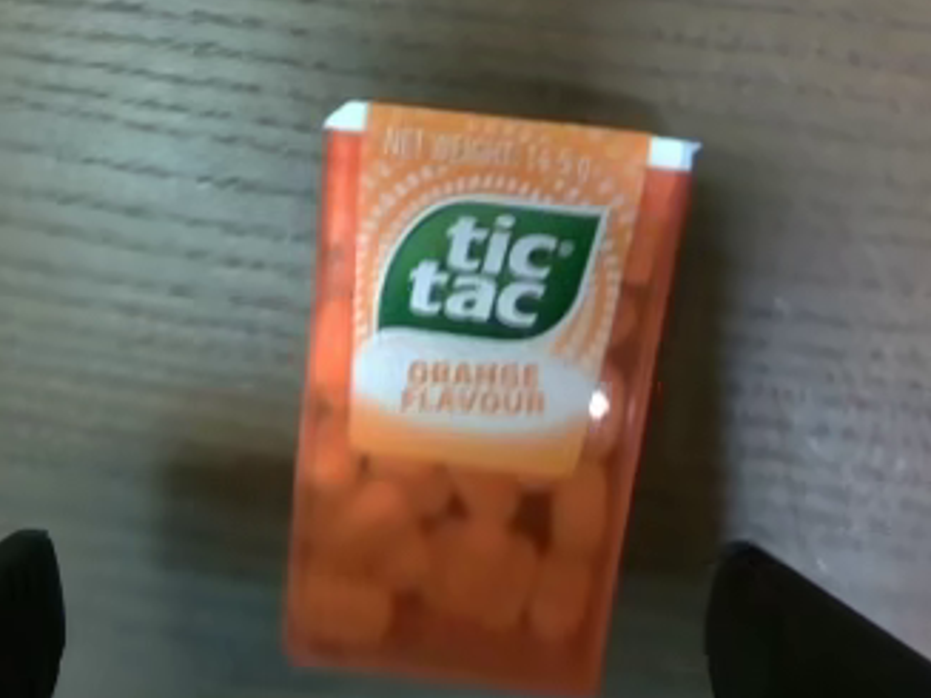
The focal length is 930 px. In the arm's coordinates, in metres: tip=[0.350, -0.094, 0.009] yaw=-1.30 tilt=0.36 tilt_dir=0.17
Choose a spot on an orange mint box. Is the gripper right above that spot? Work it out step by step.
Orange mint box: at (493, 414)
Where the gripper would land: (367, 585)
Offset right in the image ≈ 0.014 m
Offset up in the image ≈ 0.019 m
Image right, in the arm's axes = (cos(yaw), sin(yaw)) = (cos(-1.30), sin(-1.30)) = (0.267, -0.964)
Image up, in the arm's axes = (-sin(yaw), cos(yaw)) = (0.964, 0.267)
Move = offset right * image right + offset up * image up = 0.014 * (0.267, -0.964) + 0.019 * (0.964, 0.267) = (0.022, -0.008) m
Target = tip + move = (0.350, -0.094) + (0.022, -0.008) = (0.372, -0.102) m
Length of the move = sqrt(0.022^2 + (-0.008)^2) = 0.023 m
Lined up (within 0.02 m)? 0.023 >= 0.02, so no
